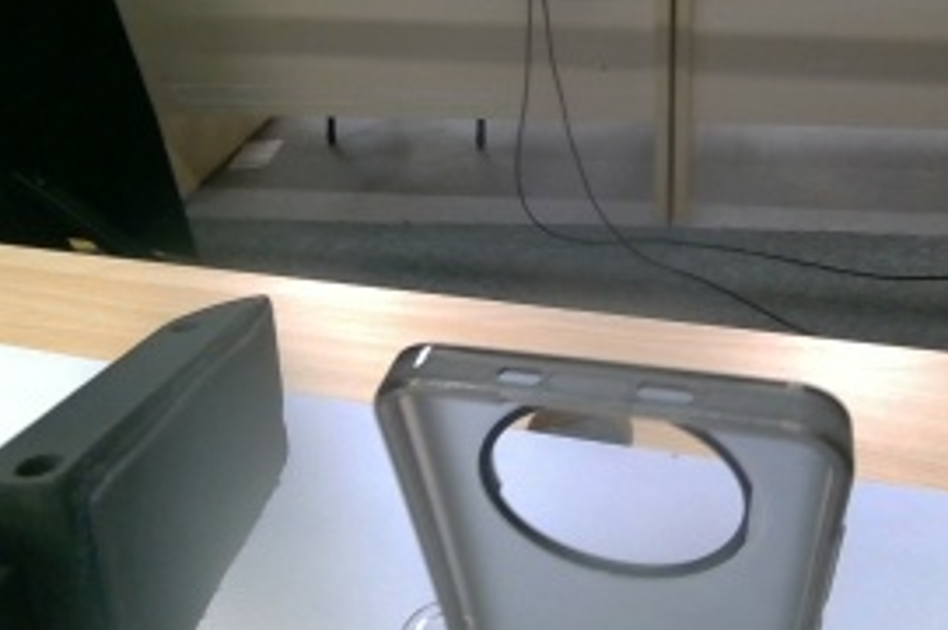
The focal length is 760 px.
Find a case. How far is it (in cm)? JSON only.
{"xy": [617, 575], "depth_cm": 15.9}
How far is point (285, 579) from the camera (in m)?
0.28
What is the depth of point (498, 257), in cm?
162.7
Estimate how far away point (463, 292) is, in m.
1.55
